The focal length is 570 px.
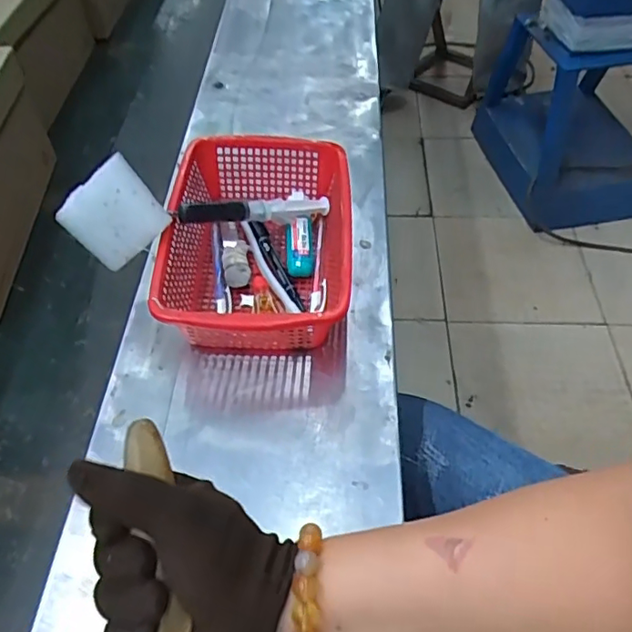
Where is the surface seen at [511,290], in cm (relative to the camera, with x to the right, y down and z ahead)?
(51.8, -6.9, 151.2)

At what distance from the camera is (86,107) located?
2.360 ft

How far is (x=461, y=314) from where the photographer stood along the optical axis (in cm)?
146.8

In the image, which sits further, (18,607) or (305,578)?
(18,607)

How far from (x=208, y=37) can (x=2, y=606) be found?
0.73 metres

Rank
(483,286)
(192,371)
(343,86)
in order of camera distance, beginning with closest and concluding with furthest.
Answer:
(192,371)
(343,86)
(483,286)

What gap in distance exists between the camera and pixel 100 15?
0.80m

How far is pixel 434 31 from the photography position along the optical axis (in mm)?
2138

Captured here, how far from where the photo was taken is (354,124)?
2.188 ft

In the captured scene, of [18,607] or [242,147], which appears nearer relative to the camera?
[18,607]

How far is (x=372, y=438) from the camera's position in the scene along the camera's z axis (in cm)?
42.1

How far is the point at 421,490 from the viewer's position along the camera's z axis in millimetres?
466

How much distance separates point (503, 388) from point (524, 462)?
92.4cm

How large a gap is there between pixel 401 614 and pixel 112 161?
35.9 cm

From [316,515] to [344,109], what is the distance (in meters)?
0.49

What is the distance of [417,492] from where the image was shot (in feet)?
1.53

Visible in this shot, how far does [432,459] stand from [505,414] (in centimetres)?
91.8

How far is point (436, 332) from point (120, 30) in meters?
0.97

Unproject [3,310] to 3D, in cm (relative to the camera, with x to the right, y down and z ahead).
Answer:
(-28.3, -0.5, 51.5)

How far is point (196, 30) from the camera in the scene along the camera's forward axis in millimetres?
830

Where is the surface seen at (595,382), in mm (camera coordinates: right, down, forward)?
(654, 157, 1335)

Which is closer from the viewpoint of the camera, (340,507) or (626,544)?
(626,544)

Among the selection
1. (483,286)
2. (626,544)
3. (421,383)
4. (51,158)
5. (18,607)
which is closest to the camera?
(626,544)
